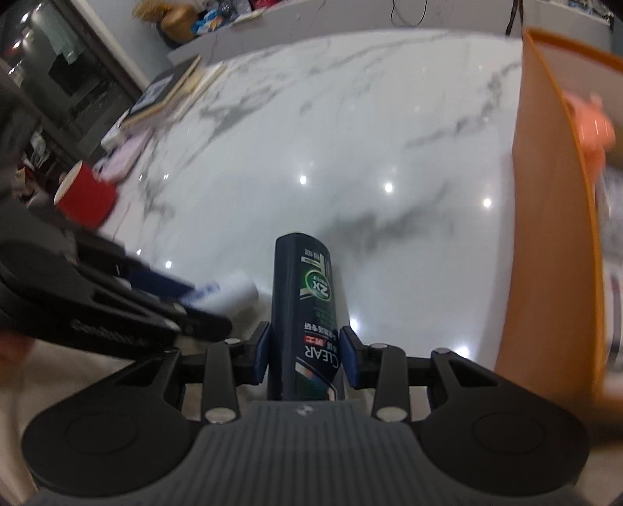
Give an estimate of the distance between the white bottle @ (x=229, y=292) and the dark blue bottle @ (x=305, y=303). Report lengths in meters. Digits only.
0.064

Estimate the true distance between the red cup @ (x=85, y=196) and the surface at (x=323, y=32). Report lengths in meters. Digits only.
1.689

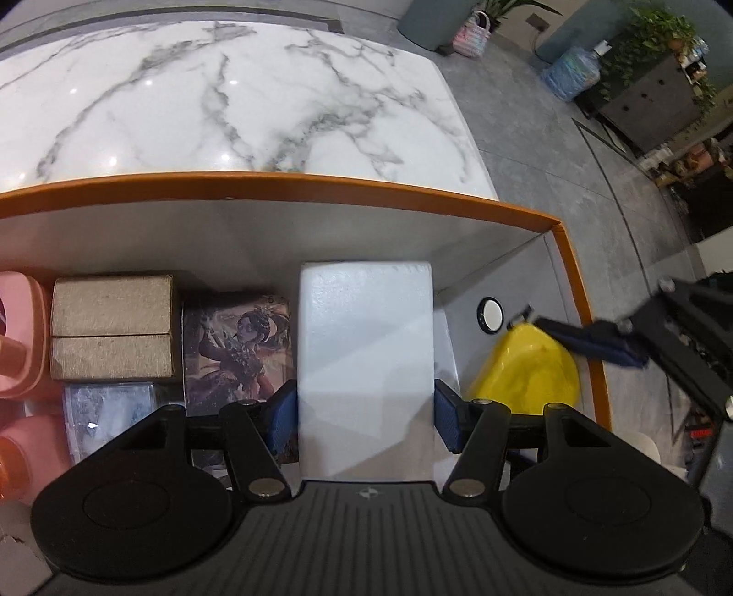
Give an estimate of the distance between the picture card box @ (x=238, y=349) and the surface at (x=288, y=343). Report lengths in meters. Digits only.
0.025

Estimate the true distance between the orange-rimmed bin @ (x=321, y=181) and the white box @ (x=365, y=349). Report lengths in meters. Digits only.
0.069

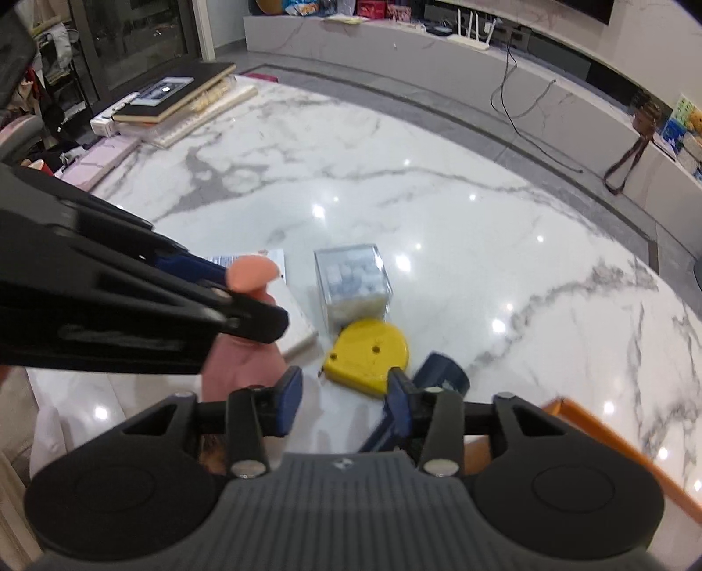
Give an estimate of the distance between the marble desk @ (x=438, y=211) and the surface at (x=539, y=531). Report lengths in meters. Digits only.
0.324

Estimate the true distance between the surface at (x=449, y=45) and the surface at (x=533, y=280). Report lengths in meters. Digits only.
1.466

